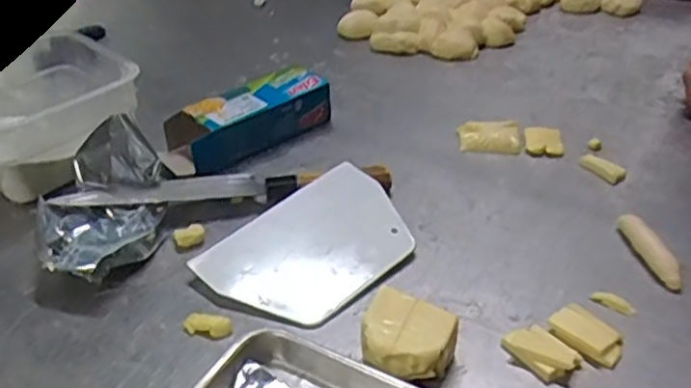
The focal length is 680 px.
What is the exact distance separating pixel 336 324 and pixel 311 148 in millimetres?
263

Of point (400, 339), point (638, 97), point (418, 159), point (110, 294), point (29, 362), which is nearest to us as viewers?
point (400, 339)

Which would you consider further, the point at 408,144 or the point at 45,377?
the point at 408,144

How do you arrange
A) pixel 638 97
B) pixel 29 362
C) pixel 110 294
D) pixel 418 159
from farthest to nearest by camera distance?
1. pixel 638 97
2. pixel 418 159
3. pixel 110 294
4. pixel 29 362

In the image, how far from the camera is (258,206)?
2.210 ft

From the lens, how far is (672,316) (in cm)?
55.0

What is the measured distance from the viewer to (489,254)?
0.616 m

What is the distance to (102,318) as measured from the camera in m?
0.560

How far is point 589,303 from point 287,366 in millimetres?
247

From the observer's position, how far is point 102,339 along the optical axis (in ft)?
1.779

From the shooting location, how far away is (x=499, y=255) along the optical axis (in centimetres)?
61.8

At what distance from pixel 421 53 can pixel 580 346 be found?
53.0 cm

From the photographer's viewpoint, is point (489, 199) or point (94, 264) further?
point (489, 199)

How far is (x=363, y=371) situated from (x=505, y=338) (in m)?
0.120

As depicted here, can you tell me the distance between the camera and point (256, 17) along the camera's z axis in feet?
3.532

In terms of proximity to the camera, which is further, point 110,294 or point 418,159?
point 418,159

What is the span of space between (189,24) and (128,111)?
0.393m

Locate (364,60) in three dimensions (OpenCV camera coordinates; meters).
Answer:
(0.026, -0.183, 0.939)

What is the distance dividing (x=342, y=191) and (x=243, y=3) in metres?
0.587

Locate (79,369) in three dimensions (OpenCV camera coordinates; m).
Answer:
(-0.201, 0.133, 0.518)

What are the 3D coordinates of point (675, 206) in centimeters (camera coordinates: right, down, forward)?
(31.4, 1.2, 65.3)

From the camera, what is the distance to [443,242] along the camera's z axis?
2.060 feet

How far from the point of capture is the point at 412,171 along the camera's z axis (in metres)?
0.720
